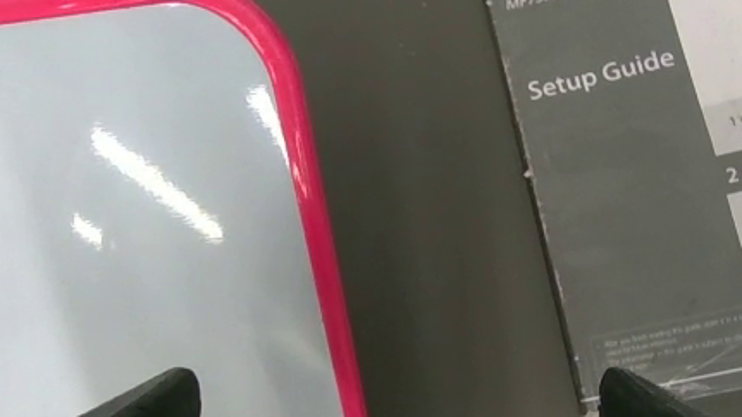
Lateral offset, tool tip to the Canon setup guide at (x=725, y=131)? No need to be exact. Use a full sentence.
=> Seen from the wrist camera, the Canon setup guide at (x=725, y=131) is offset from the fingertips by 150 mm to the right.
